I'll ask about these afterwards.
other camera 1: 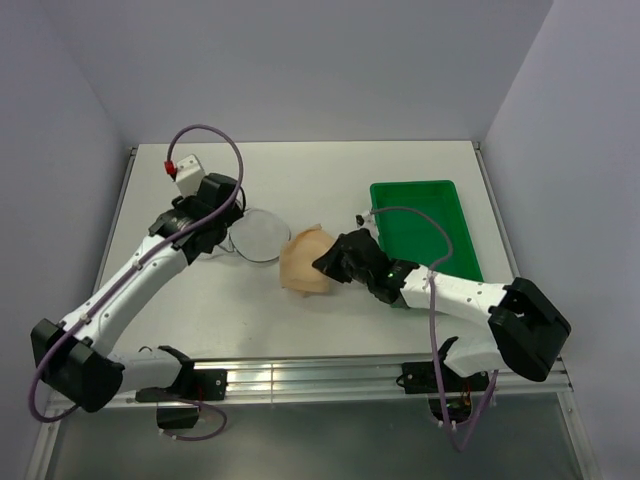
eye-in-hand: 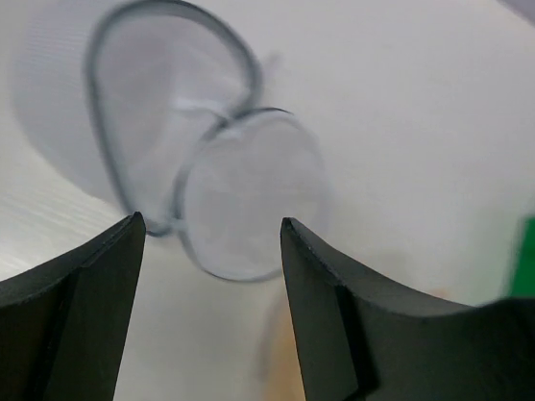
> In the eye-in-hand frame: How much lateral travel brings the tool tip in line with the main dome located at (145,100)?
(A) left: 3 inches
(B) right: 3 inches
A
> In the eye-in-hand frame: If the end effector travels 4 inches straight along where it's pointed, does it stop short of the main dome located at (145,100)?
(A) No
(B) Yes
B
